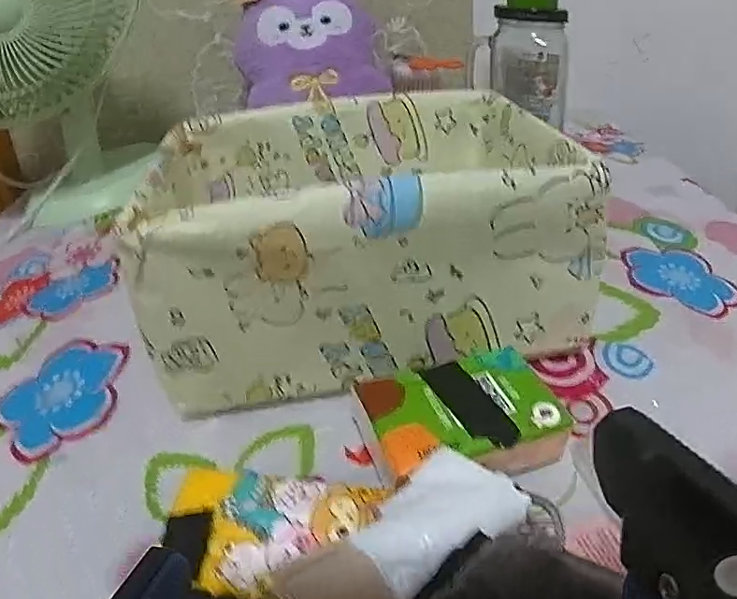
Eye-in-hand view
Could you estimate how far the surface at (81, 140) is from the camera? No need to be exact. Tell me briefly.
Depth: 50 cm.
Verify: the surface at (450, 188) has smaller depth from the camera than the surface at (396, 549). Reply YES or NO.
NO
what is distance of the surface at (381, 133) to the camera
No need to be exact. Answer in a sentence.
The surface at (381, 133) sits about 34 cm away.
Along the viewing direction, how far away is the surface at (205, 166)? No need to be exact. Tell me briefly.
33 cm, roughly.
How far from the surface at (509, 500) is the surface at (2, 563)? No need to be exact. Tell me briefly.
About 21 cm.
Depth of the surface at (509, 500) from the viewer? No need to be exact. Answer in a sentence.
The surface at (509, 500) sits about 17 cm away.
